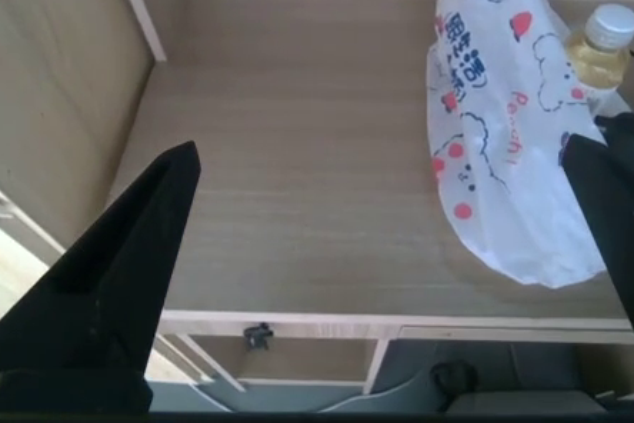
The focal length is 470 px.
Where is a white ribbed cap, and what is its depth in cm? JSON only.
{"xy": [613, 25], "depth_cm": 40.1}
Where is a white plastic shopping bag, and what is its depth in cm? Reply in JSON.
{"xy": [509, 110], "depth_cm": 43.0}
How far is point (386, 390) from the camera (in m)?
1.036
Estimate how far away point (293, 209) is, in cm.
48.8
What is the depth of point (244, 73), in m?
0.595
